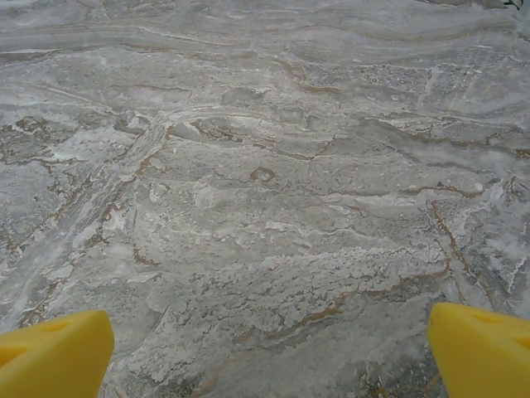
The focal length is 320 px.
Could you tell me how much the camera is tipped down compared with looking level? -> 54 deg.
